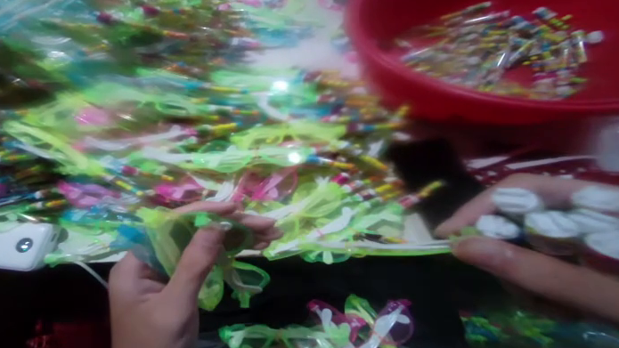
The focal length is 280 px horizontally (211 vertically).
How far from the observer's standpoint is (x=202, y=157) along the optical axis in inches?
11.23

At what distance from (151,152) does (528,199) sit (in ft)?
0.955

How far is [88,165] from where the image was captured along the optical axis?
9.87 inches

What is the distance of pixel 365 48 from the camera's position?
13.23 inches

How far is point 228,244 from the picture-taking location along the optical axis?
0.192 metres

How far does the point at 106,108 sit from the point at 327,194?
0.274 meters

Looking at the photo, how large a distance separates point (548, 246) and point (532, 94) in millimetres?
391

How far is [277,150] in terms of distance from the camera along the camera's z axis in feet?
1.021

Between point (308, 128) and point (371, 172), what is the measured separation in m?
0.109

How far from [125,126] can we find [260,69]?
0.270 metres

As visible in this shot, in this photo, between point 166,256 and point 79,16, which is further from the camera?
point 79,16

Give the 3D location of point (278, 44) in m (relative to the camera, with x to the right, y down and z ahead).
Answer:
(-0.052, -0.317, 0.491)

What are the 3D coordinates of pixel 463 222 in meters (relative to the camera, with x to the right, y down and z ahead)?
(0.064, 0.027, 0.155)

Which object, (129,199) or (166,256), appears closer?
(166,256)

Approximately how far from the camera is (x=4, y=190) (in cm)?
26.0

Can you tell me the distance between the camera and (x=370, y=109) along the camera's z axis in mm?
354

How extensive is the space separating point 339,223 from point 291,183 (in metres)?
0.076

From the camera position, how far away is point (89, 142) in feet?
0.820

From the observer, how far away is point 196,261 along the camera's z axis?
15.6 cm

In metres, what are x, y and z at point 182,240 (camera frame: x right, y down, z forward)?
(-0.075, 0.054, 0.161)
